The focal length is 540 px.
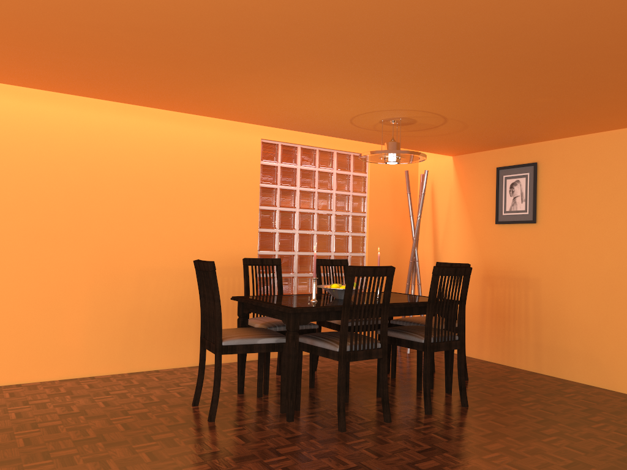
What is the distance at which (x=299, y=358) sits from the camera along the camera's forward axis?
115 inches

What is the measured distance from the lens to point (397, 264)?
4.98m

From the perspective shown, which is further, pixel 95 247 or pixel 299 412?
pixel 95 247

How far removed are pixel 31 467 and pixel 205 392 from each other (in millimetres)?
1212

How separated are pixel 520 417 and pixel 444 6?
2.17 metres

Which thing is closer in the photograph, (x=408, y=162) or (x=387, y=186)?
(x=408, y=162)

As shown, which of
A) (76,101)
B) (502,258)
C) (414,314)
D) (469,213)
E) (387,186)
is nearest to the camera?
(414,314)

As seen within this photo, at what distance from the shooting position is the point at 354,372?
3.87m

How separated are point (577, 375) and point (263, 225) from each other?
8.20 ft

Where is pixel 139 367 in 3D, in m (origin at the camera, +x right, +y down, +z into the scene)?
(-1.19, 0.91, 3.71)

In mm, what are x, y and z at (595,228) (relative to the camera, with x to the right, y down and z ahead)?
(1911, -44, 3681)

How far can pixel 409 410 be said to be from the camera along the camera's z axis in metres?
2.99

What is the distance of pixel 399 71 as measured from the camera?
2534mm

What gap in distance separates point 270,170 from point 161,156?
0.87 m

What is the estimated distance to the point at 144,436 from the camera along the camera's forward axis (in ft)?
8.16

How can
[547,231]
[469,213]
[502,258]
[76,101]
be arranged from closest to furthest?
[76,101] < [547,231] < [502,258] < [469,213]

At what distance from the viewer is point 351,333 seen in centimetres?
269

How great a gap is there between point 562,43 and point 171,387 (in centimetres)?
277

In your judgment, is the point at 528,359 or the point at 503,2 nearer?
the point at 503,2

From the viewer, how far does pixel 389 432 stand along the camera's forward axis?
2624 millimetres

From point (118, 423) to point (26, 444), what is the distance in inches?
16.6

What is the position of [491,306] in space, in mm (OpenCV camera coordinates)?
(1437, 574, 4371)

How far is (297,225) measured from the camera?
14.5 ft
